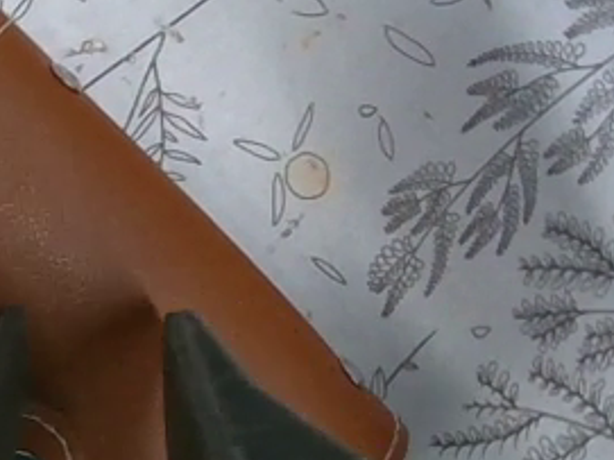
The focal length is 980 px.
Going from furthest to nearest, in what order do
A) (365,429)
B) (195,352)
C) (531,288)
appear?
(531,288) > (365,429) > (195,352)

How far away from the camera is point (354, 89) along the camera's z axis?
0.638 ft

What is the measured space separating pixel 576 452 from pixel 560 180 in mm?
56

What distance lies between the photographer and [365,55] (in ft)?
0.64

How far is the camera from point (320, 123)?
0.19 metres

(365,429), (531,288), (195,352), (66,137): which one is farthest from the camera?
(531,288)

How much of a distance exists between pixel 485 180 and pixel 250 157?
0.170ft

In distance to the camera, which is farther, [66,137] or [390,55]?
[390,55]

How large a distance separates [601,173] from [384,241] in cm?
5.5

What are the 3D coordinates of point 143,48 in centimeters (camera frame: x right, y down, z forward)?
(-3.0, -3.3, 17.4)

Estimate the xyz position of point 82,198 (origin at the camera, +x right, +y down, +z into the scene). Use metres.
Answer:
(-0.035, -0.005, 0.150)

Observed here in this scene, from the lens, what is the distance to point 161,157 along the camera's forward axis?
0.18 metres

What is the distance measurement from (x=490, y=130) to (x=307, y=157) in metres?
0.04

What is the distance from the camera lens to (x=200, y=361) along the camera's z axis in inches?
4.67

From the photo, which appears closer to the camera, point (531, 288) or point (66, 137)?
point (66, 137)

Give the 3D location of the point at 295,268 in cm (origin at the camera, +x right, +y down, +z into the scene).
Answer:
(-0.3, 0.7, 18.7)

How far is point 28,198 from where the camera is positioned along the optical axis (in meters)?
0.14

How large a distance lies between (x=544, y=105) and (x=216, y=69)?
73mm

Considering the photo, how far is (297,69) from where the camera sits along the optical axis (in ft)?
0.62

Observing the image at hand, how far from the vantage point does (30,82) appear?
14.8 centimetres

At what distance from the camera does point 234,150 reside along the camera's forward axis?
0.597ft

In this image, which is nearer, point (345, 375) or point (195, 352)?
point (195, 352)

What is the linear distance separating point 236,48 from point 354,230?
0.04m
